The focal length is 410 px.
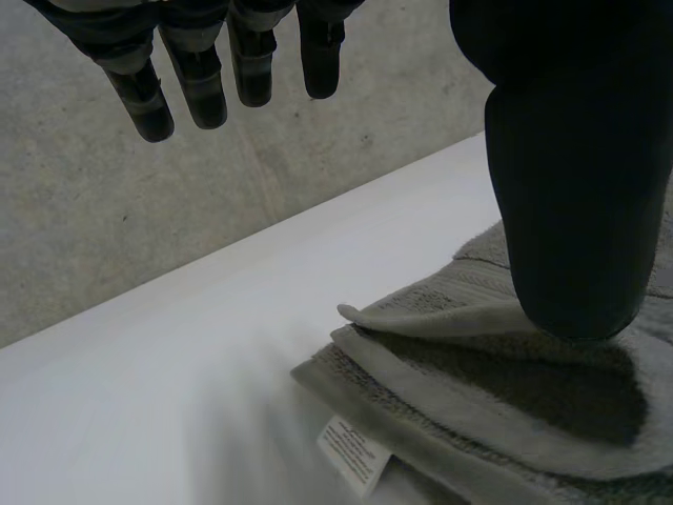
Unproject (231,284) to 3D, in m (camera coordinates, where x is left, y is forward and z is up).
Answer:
(0.130, 0.508, -0.035)

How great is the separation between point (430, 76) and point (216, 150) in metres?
0.429

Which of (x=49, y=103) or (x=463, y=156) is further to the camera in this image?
(x=463, y=156)

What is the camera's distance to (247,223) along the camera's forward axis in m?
0.676

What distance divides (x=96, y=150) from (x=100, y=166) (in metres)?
0.021

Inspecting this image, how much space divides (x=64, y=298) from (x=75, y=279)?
0.100ft

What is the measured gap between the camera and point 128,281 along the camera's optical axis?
612 millimetres

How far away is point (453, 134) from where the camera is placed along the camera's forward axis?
82.6 cm

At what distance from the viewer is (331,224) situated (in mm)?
599

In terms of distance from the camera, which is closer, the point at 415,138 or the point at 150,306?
the point at 150,306

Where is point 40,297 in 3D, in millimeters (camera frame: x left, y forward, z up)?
(412, 567, -57)

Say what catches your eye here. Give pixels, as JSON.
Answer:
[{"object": "small white care label", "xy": [354, 451]}]

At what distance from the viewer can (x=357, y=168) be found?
0.747 meters

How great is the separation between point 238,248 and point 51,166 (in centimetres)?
26.8

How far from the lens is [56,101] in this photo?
0.534 meters

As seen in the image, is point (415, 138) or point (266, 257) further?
point (415, 138)

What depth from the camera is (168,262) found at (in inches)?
24.88

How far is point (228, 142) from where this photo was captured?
0.640 metres
